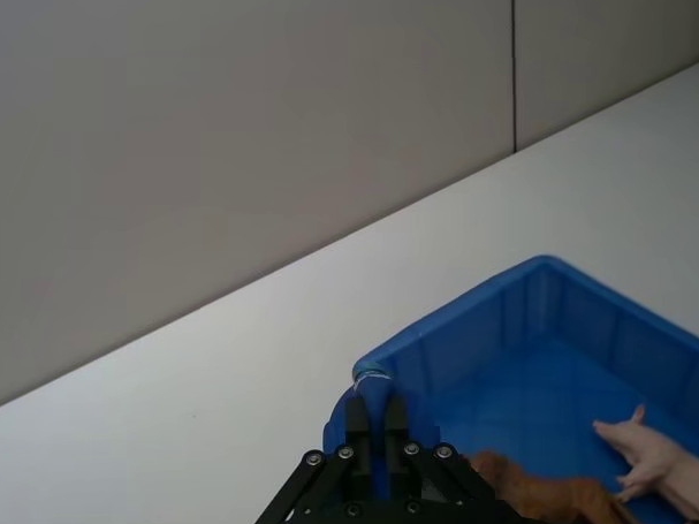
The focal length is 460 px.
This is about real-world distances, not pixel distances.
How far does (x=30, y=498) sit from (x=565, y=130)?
2.357 feet

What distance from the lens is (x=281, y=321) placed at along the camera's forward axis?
1.455 feet

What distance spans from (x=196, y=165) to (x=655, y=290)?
1.393 feet

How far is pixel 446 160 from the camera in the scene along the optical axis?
57.0 cm

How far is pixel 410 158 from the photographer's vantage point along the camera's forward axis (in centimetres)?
54.2

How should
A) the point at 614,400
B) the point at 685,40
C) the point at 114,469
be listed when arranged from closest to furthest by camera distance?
the point at 614,400, the point at 114,469, the point at 685,40

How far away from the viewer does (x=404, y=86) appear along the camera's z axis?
1.619 feet

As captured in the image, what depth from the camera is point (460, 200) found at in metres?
0.55

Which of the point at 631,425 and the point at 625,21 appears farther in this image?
the point at 625,21

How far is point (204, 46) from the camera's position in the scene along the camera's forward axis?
15.08 inches

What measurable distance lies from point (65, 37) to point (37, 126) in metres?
0.07

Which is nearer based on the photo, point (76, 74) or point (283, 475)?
point (283, 475)

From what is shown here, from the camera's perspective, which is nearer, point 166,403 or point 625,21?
point 166,403

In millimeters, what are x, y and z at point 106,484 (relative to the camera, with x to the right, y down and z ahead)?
(-182, 167, 341)

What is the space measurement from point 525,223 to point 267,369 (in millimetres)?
310

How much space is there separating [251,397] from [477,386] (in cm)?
18.2

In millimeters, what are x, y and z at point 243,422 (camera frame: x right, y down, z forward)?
(-84, 127, 361)

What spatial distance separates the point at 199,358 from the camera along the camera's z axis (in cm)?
42.5

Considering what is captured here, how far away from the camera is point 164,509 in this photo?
1.042 ft

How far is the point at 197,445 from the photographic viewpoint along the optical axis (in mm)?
352

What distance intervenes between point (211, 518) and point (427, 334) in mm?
191

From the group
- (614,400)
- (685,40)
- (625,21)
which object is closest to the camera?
(614,400)

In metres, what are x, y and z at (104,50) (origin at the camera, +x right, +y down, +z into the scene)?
(-0.193, -0.167, 0.351)
